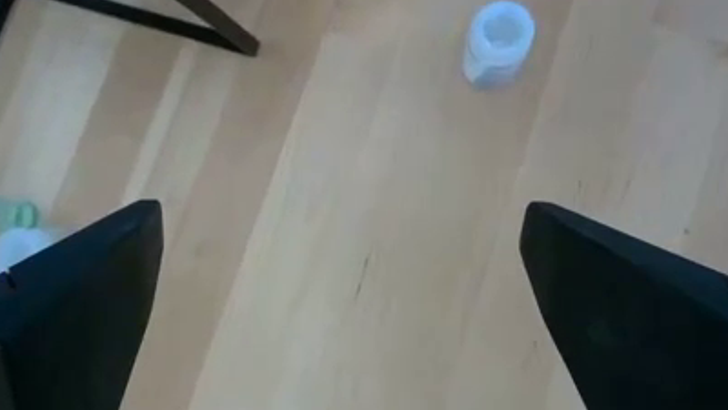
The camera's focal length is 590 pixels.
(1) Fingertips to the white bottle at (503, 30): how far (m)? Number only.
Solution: 0.242
